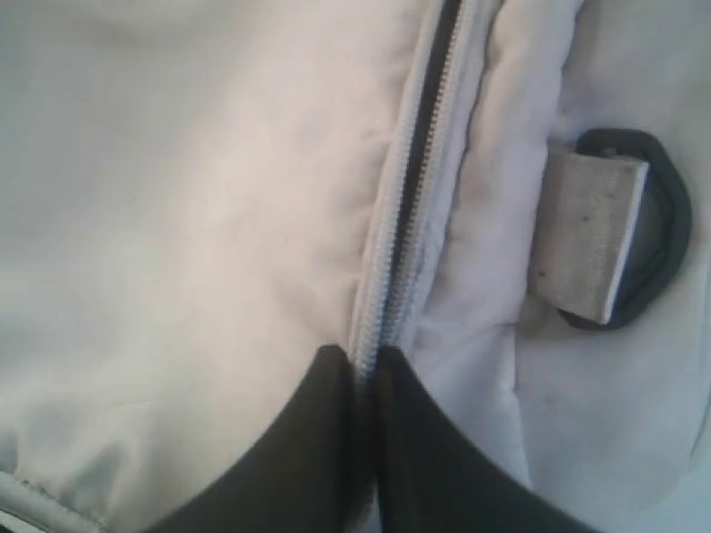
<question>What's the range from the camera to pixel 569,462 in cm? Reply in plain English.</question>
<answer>The camera's distance to pixel 569,462 comes out to 15.2cm.</answer>
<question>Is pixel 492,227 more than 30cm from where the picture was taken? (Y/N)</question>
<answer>N</answer>
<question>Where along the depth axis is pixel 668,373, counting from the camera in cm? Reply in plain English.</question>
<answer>In this image, the depth of pixel 668,373 is roughly 14.9cm.</answer>
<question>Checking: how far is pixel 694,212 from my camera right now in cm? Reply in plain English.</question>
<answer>From the viewpoint of this photo, pixel 694,212 is 14.8cm away.</answer>
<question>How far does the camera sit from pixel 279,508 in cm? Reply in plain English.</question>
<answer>Looking through the camera, pixel 279,508 is about 6.3cm away.</answer>
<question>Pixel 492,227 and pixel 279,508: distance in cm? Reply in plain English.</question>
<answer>The Euclidean distance from pixel 492,227 to pixel 279,508 measures 9.4cm.</answer>
